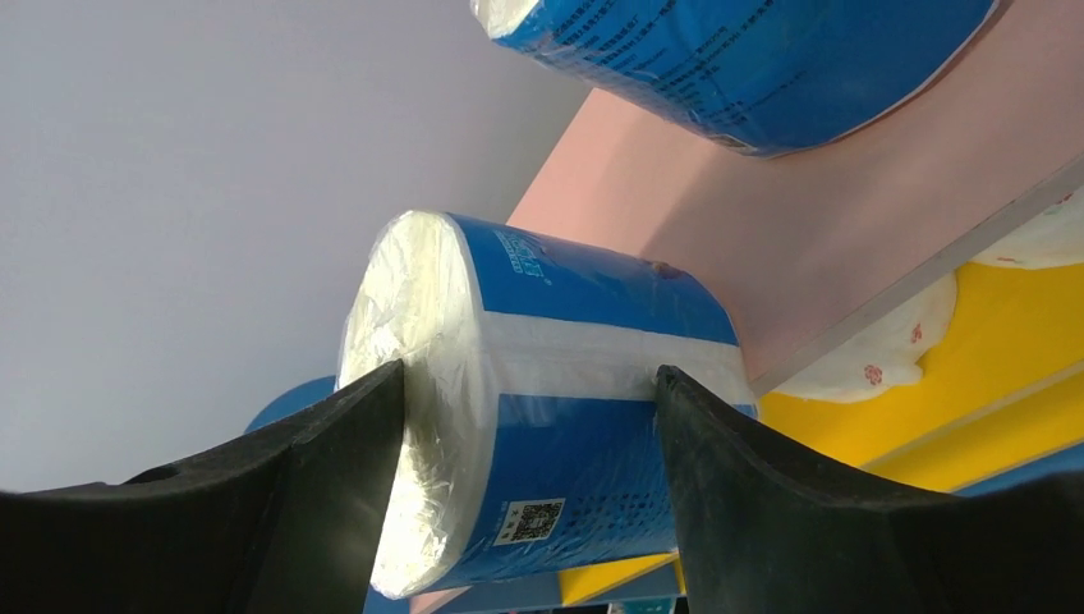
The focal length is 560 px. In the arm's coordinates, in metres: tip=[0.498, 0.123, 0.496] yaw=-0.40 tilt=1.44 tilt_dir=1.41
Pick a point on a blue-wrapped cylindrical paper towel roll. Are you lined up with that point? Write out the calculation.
Blue-wrapped cylindrical paper towel roll: at (575, 321)
Where the gripper would land if lowered straight down: (530, 374)
Gap right in the picture ≈ 0.018 m
Gap up in the picture ≈ 0.010 m
Picture right, in the arm's axes = (cos(yaw), sin(yaw)) = (cos(-0.40), sin(-0.40)) = (0.921, -0.389)
Picture up, in the arm's axes = (-sin(yaw), cos(yaw)) = (0.389, 0.921)
Move = gap right × picture right + gap up × picture up = 0.018 × (0.921, -0.389) + 0.010 × (0.389, 0.921) = (0.020, 0.002) m
Target = tip + move = (0.498, 0.123) + (0.020, 0.002) = (0.518, 0.125) m
Length of the move = √(0.020² + 0.002²) = 0.02010 m
Lined up (within 0.02 m)? 0.02010 ≥ 0.02, so no
